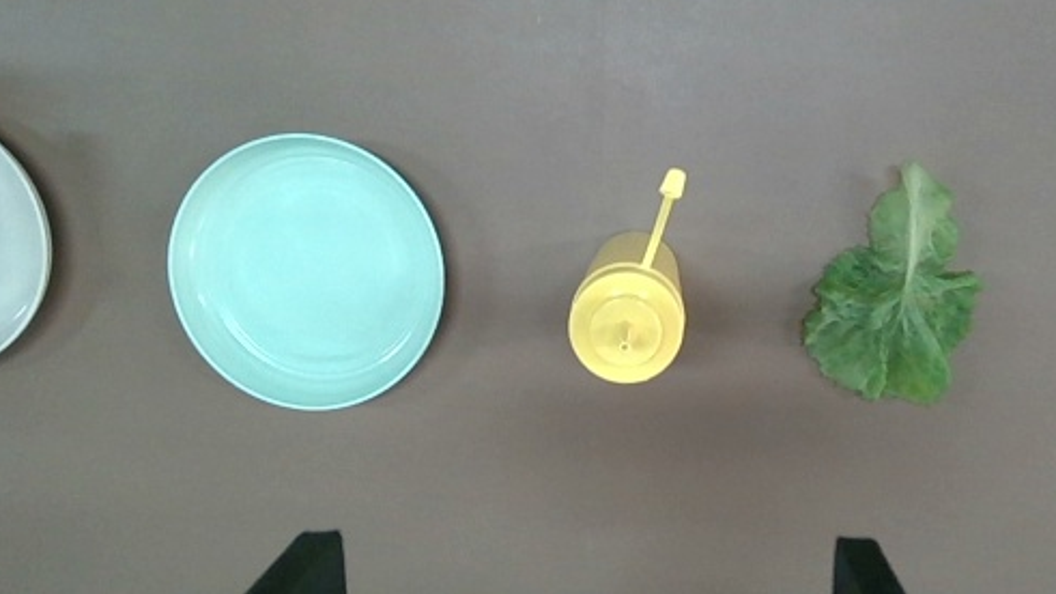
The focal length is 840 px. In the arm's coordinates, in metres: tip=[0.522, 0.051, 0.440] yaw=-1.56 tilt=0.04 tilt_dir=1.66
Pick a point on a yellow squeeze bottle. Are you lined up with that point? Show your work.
Yellow squeeze bottle: pixel (626, 306)
Going straight down, the gripper lands at: (645, 308)
Gap right in the image ≈ -0.009 m
Gap up in the image ≈ 0.001 m
Image right, in the arm's axes = (cos(yaw), sin(yaw)) = (cos(-1.56), sin(-1.56)) = (0.011, -1.000)
Image up, in the arm's axes = (-sin(yaw), cos(yaw)) = (1.000, 0.011)
Move = gap right × image right + gap up × image up = -0.009 × (0.011, -1.000) + 0.001 × (1.000, 0.011) = (0.001, 0.009) m
Target = tip + move = (0.522, 0.051) + (0.001, 0.009) = (0.523, 0.060) m
Distance to move = √(0.001² + 0.009²) = 0.009 m
Lined up (within 0.02 m)? 0.009 < 0.02, so yes
